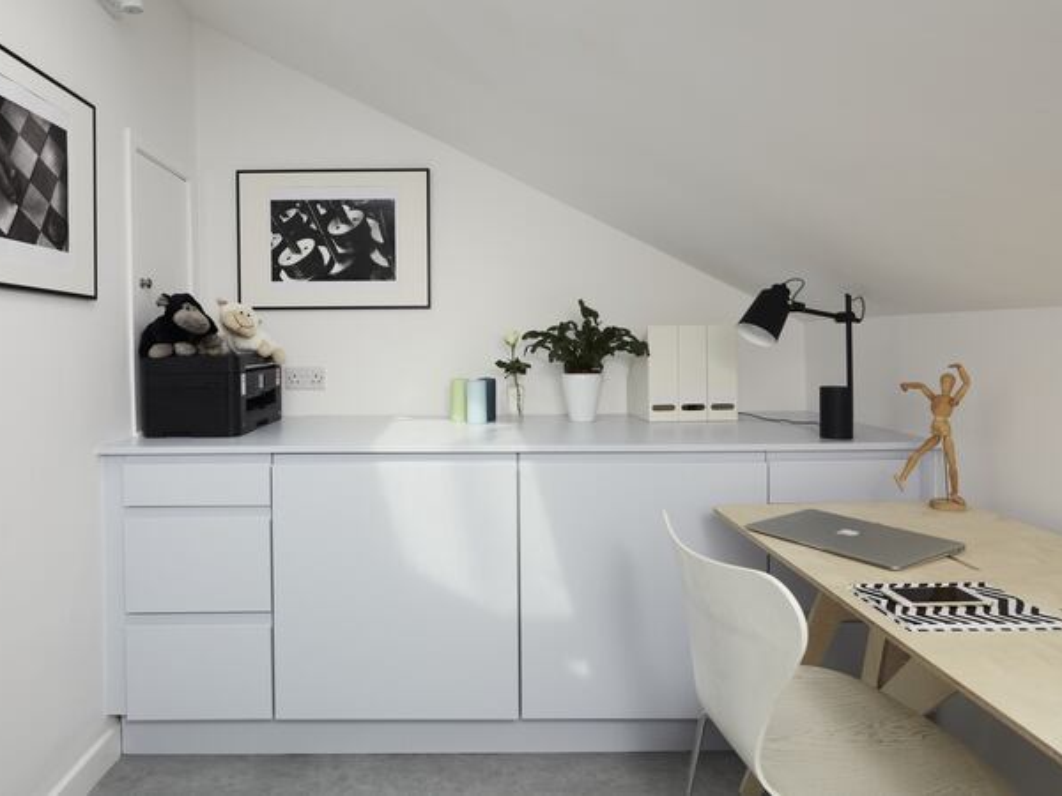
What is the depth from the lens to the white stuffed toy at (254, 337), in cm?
263.0
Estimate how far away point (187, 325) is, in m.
2.443
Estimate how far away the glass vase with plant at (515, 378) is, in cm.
300.0
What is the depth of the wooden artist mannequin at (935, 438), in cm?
200.6
